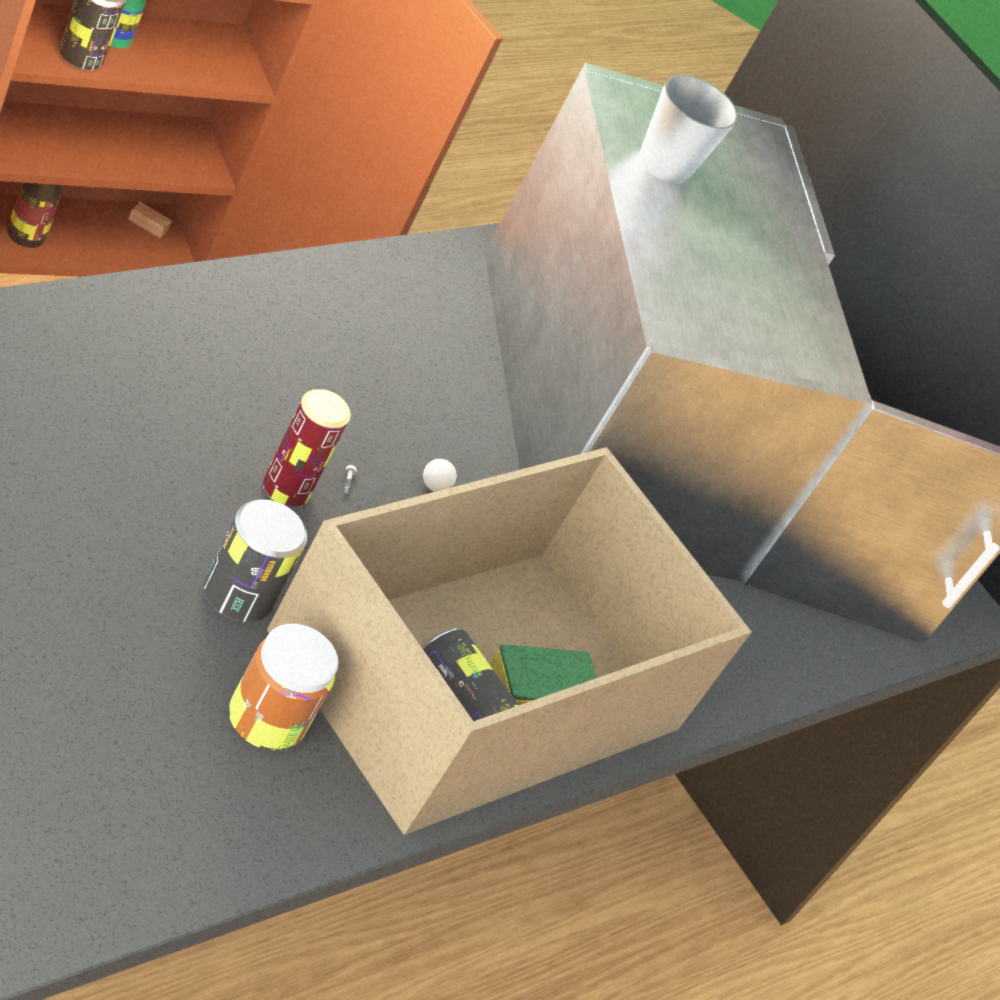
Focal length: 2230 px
> What distance is the ball seen at (439, 475) from the camera at?
Options: 1.69 metres | 2.45 metres | 1.17 metres
2.45 metres
> What distance is the can seen at (255, 560) from the camera at?
Options: 2.16 metres | 1.41 metres | 3.33 metres | 5.12 metres
2.16 metres
> What distance is the cup seen at (686, 128) from the camera at?
Options: 2.45 metres | 4.90 metres
2.45 metres
> What distance is the spot at (842, 304) from the camera at?
Options: 2.85 metres | 1.39 metres | 0.68 metres | 0.33 metres
2.85 metres
> What distance is the spot at (648, 621) from the camera at?
Options: 1.58 metres | 2.36 metres | 1.05 metres
2.36 metres
> What distance is the spot at (778, 42) from the camera at?
Options: 2.85 metres | 0.66 metres | 1.37 metres
2.85 metres
> camera to the spot at (709, 637) distance pls
Options: 2.30 metres | 1.54 metres | 3.43 metres
2.30 metres
> What distance is the spot at (262, 414) from the camera at?
Options: 8.65 metres | 3.73 metres | 5.68 metres | 2.44 metres
2.44 metres
